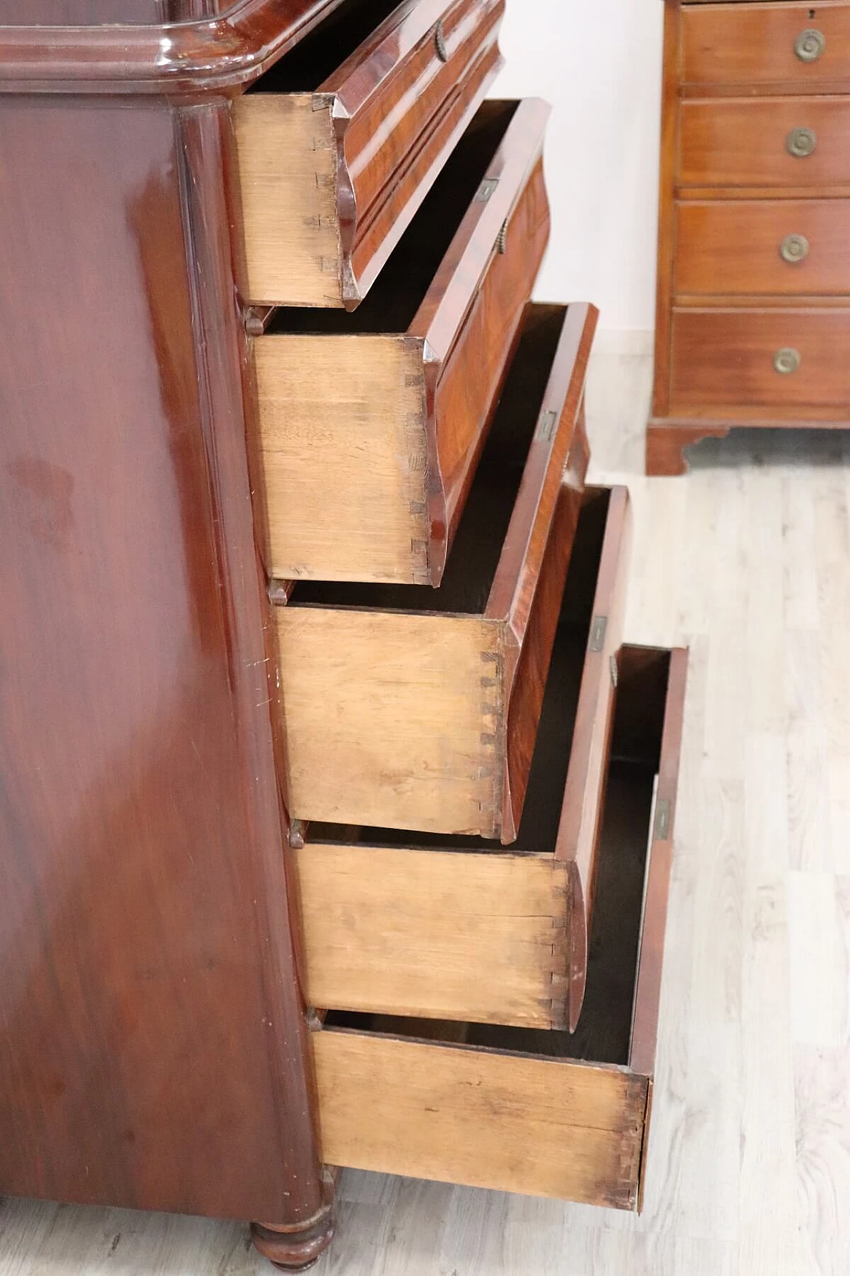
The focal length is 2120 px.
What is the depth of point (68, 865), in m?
2.591
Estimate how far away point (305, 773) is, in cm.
254.0
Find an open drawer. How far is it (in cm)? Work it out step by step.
Location: (536, 1072)
Endpoints: (441, 1179), (686, 654)
Size in the image = sqrt((686 - 441)**2 + (1179 - 654)**2) = 579 px
Actual size ~ 75.0 cm
Distance = focal length * actual size / size in the image = 2120 * 75.0 / 579 = 274.6 cm
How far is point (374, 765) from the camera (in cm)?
252.6
